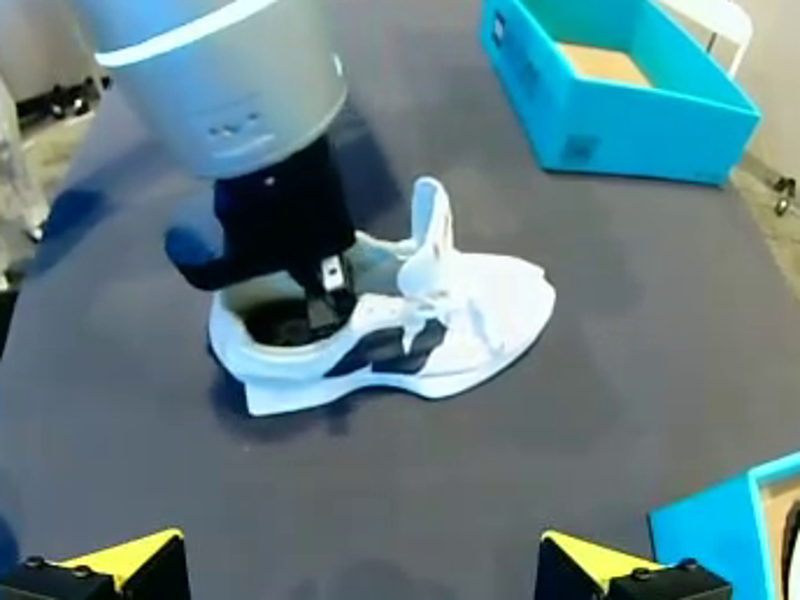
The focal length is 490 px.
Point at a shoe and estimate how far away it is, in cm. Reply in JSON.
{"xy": [443, 319], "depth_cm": 36.8}
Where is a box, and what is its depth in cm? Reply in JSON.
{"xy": [615, 91], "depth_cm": 42.0}
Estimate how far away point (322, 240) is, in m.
0.266
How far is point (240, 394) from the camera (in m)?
0.423
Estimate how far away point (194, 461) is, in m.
0.397
